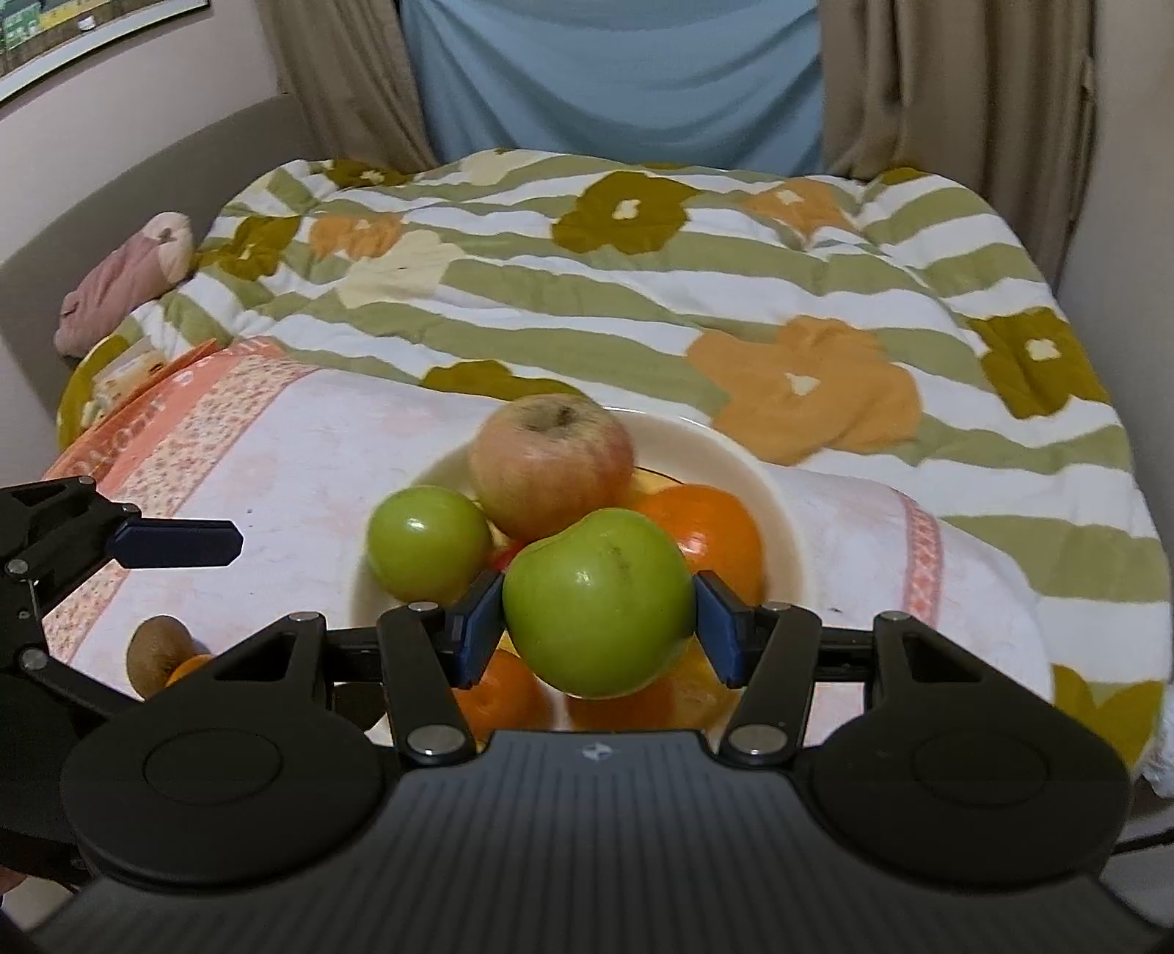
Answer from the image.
Does the glossy green apple at (601, 607) measure less than 8.9 centimeters in width?
Options: No | Yes
Yes
which direction does the orange at (715, 531) need to be dragged to reach the kiwi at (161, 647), right or left?
Options: left | right
left
In the wrist camera's frame, what's the left/right, up/down and forward/back translation from the glossy green apple at (601, 607) to the matte red-streaked apple at (548, 459)?
Options: left: 2 centimeters, up: 3 centimeters and forward: 10 centimeters | left: 2 centimeters, down: 3 centimeters and forward: 10 centimeters
left: 2 centimeters, up: 3 centimeters and forward: 10 centimeters
If the gripper picked up the glossy green apple at (601, 607), would it bring it closer to the camera or farther from the camera to place it at the kiwi?
Options: closer | farther
farther
quick depth q: does the glossy green apple at (601, 607) need to go farther from the cam or closer to the cam to get to the orange at (715, 531)?
Options: farther | closer
farther
In this photo, which way must the kiwi travel vertically to reach the matte red-streaked apple at (548, 459): up or down?
Options: down | up
up
